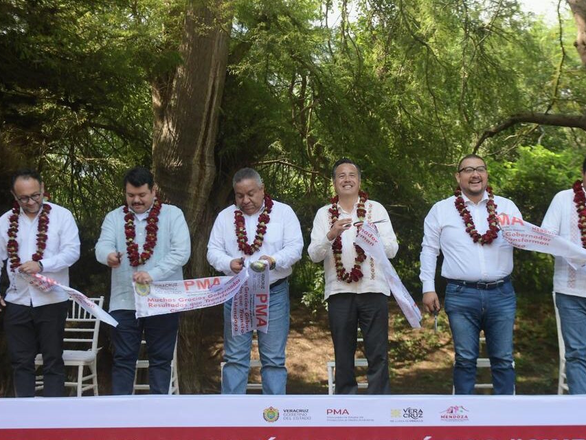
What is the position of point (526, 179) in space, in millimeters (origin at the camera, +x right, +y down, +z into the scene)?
(3055, -526, 9699)

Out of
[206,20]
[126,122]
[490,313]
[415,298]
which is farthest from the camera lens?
[415,298]

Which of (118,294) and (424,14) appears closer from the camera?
(118,294)

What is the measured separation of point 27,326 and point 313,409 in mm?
2363

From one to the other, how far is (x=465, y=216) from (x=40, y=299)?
2.66m

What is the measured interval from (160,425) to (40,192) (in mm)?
2207

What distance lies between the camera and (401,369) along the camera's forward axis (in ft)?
31.8

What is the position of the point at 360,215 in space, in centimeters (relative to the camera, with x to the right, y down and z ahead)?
(42, -3, 465)

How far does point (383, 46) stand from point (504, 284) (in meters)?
4.01

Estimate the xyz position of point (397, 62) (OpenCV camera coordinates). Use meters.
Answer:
(1.13, -1.71, 8.09)

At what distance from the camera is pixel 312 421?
3.03m

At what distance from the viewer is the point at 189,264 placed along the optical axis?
297 inches

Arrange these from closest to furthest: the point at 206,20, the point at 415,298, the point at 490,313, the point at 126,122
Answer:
the point at 490,313 < the point at 206,20 < the point at 126,122 < the point at 415,298

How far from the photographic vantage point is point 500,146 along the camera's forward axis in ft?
29.6

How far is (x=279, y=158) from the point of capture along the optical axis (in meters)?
8.80

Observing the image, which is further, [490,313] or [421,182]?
[421,182]

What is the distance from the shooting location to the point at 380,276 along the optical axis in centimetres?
458

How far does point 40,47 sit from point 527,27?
4.87m

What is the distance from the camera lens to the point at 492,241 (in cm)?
455

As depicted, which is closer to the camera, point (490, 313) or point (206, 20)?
point (490, 313)

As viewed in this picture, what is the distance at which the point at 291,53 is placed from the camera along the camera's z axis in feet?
23.7

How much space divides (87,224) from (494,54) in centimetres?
491

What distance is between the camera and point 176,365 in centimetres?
737
